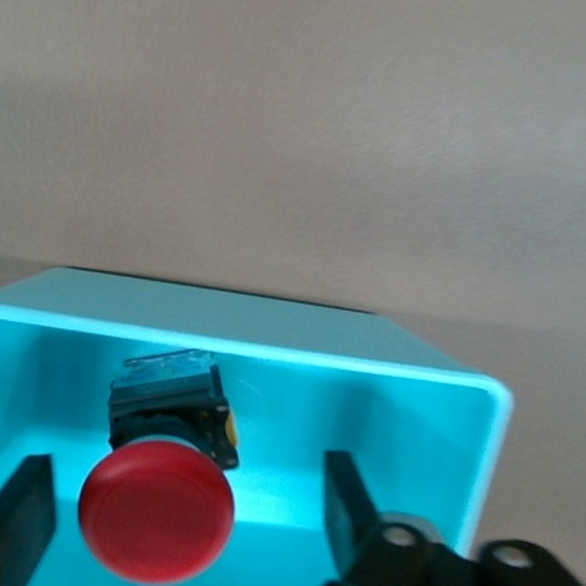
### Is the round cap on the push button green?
No, the round cap is red.

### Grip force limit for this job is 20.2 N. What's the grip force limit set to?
20.2 N

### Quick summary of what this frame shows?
A red mushroom-style push button with a black body sits in a light blue bin, with black gripper fingers at the bottom of the view.

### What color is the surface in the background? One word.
Beige

